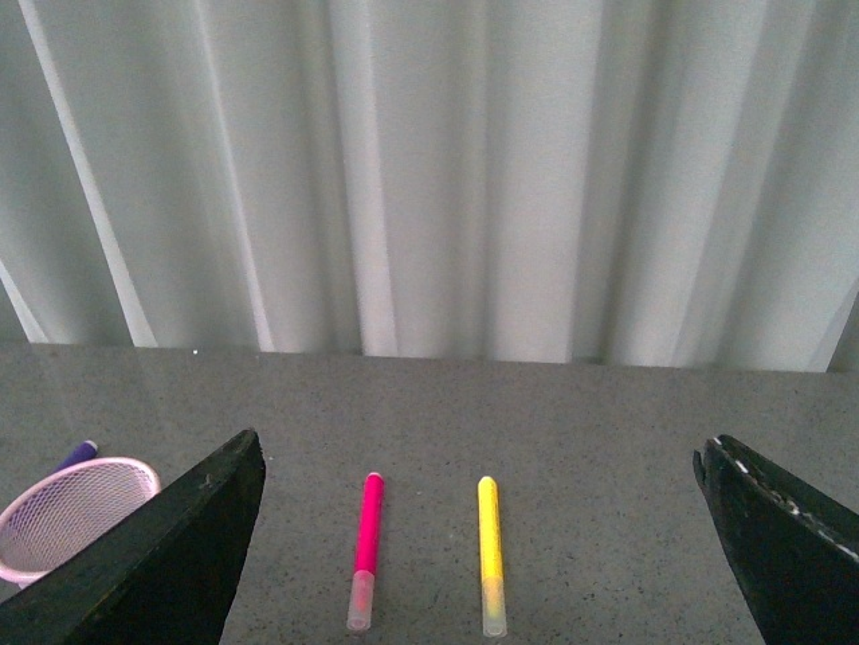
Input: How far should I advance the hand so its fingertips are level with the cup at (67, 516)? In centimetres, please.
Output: Along the tool axis, the cup at (67, 516) sits beyond the tool tip by 16.5 cm.
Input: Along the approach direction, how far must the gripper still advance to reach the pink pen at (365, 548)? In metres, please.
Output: The approach-axis offset between the TCP and the pink pen at (365, 548) is 0.189 m.
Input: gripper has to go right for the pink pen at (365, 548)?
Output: No.
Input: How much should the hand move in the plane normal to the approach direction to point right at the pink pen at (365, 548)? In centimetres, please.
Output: The in-plane displacement from the gripper axis to the pink pen at (365, 548) amounts to 5.7 cm left and 27.6 cm down.
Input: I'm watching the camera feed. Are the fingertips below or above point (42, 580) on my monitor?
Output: The fingertips appear above point (42, 580) in the frame.
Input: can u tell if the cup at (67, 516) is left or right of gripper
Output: For alignment with the cup at (67, 516), the direction of travel is left.
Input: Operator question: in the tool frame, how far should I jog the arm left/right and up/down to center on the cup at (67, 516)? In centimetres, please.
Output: In the tool frame, pointing the fingers straight at the cup at (67, 516) calls for a shift of 24.8 cm left and 21.4 cm down.
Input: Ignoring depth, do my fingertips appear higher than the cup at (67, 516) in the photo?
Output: Yes.
